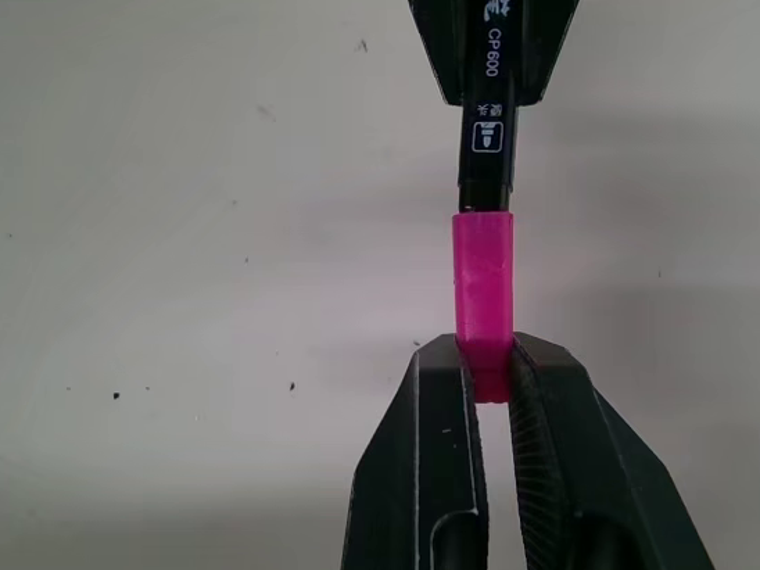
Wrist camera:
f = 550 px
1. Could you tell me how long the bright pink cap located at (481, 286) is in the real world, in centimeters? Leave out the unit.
3.3
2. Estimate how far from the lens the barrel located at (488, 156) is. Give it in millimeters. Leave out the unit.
96
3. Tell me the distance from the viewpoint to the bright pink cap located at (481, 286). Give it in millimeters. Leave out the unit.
94
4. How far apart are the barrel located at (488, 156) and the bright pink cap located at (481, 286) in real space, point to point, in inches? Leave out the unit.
0.9
